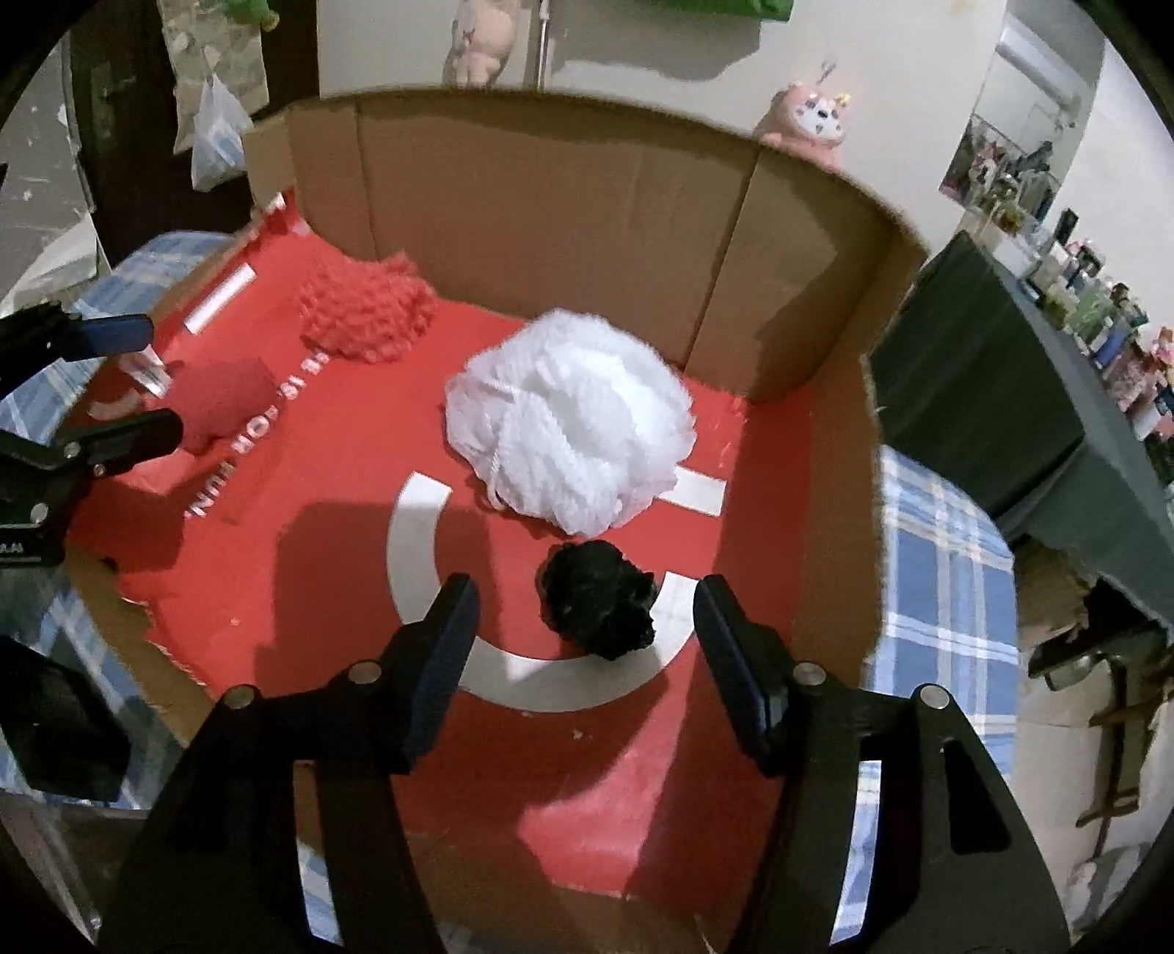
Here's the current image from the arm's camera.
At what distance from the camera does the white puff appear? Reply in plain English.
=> The camera is 15.2cm from the white puff.
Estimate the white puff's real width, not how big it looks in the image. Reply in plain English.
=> Just about 8.0cm.
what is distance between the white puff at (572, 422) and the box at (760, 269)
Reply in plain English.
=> Close to 12.0cm.
